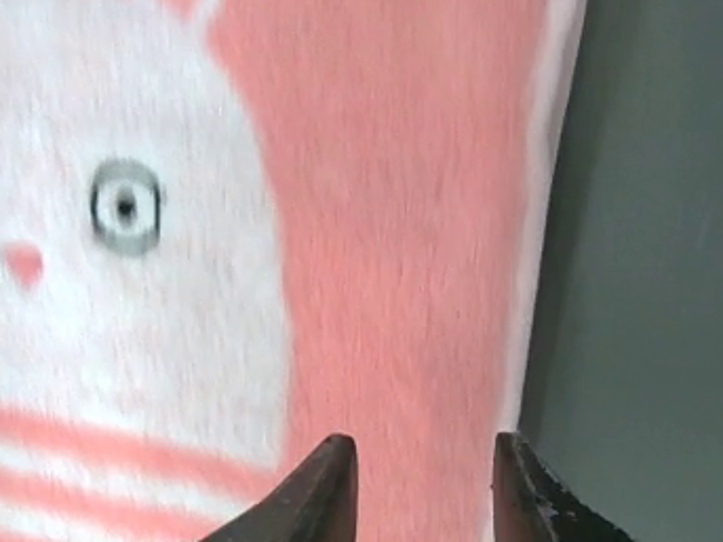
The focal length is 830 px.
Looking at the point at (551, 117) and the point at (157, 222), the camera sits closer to the point at (551, 117).
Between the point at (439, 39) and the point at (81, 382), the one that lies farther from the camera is the point at (81, 382).
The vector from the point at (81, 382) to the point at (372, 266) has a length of 84 mm.
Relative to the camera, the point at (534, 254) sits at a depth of 178 mm.
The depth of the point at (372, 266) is 190 mm.
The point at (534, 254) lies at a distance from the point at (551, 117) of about 30 mm.
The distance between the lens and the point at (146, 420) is 210 mm.
